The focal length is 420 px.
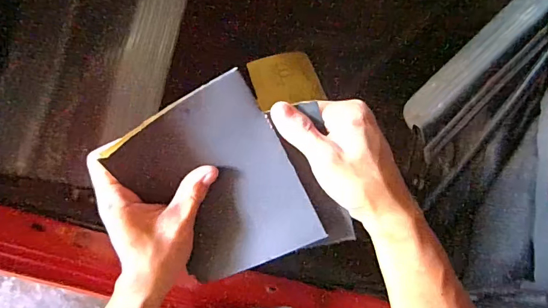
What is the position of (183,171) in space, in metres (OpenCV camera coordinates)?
(-0.066, 0.013, 0.309)

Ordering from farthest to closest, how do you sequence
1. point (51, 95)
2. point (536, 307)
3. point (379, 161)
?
point (51, 95) → point (536, 307) → point (379, 161)

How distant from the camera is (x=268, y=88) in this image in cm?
88.5

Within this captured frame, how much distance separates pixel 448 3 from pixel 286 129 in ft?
2.351

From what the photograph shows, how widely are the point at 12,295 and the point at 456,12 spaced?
58.69 inches

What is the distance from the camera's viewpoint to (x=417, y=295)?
321 millimetres

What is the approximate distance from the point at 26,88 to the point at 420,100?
799 millimetres

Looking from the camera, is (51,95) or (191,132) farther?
(51,95)

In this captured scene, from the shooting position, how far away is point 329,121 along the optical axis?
0.979 feet

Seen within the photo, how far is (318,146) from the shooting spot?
294mm

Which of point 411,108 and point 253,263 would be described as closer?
point 253,263

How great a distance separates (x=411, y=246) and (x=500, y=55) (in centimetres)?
56.6

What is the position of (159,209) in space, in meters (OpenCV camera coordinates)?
(-0.082, 0.040, 0.303)

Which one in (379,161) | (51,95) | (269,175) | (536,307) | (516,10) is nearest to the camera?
(379,161)

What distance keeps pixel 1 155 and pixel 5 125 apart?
66 millimetres

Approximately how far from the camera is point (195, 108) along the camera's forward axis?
0.298 m

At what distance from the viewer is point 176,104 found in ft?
0.957

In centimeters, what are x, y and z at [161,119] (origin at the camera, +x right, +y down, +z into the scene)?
(-7.8, -2.4, 29.3)

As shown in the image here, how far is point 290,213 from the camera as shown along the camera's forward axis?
317 mm

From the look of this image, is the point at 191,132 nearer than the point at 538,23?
Yes

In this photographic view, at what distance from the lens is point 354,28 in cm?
94.1

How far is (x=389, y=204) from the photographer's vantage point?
0.939 ft

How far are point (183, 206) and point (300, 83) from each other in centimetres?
61.7
